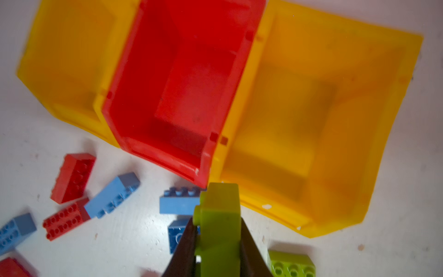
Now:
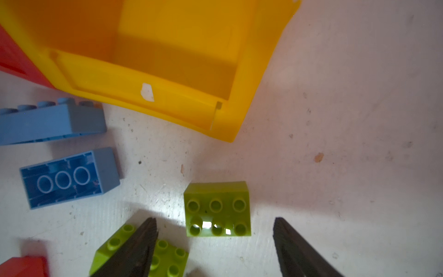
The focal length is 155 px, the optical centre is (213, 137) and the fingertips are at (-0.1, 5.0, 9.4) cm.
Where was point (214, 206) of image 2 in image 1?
[292, 274]
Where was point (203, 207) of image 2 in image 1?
[285, 273]
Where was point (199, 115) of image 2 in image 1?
[295, 222]
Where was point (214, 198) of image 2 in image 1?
[292, 268]
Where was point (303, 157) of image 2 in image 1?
[349, 245]
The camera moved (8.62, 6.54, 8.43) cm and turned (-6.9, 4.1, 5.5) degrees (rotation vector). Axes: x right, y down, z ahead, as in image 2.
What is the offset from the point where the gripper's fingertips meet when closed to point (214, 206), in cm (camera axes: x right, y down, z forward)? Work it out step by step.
Match in image 1: (292, 274)
Lens distortion: small
Corrected for the turn = (292, 274) rotated by (6.9, -4.1, -5.5) degrees = (283, 234)
Shift in x = 283 - 214 = 69 px
Pixels from centre = 283 - 213 = 70 px
Depth = (focal length × move right - pixels from centre × move ahead) / shift = (155 × 8.62 - 70 × 8.43) / 69 = (1336.1 - 590.1) / 69 = 746 / 69 = 10.8 cm
Right of the camera ≈ 0.1 cm
Down from the camera ≈ 4.5 cm
From the fingertips = (right, down, depth) - fingertips = (0.1, 4.5, 10.8) - (-0.1, 5.0, 9.4) = (0.2, -0.5, 1.4) cm
Would closing now pinch that exact spot? no
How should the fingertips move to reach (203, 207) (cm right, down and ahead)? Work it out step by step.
Match in image 1: (285, 273)
Lens distortion: small
Corrected for the turn = (285, 273) rotated by (6.9, -4.1, -5.5) degrees = (277, 234)
Shift in x = 277 - 203 = 74 px
Pixels from centre = 277 - 213 = 64 px
Depth = (focal length × move right - pixels from centre × move ahead) / shift = (155 × 8.62 - 64 × 8.43) / 74 = (1336.1 - 539.52) / 74 = 796.58 / 74 = 10.8 cm
Right of the camera ≈ -0.7 cm
Down from the camera ≈ 4.5 cm
From the fingertips = (right, down, depth) - fingertips = (-0.7, 4.5, 10.8) - (-0.1, 5.0, 9.4) = (-0.6, -0.5, 1.4) cm
Would closing now pinch that exact spot? maybe
